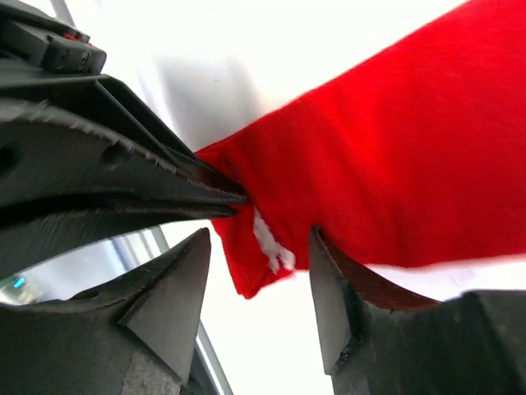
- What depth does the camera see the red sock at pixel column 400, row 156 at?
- About 4.6 inches from the camera.
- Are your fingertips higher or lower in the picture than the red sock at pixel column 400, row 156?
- In the picture, the fingertips appear lower than the red sock at pixel column 400, row 156.
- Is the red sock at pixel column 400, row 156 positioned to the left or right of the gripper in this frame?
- I'd say right.
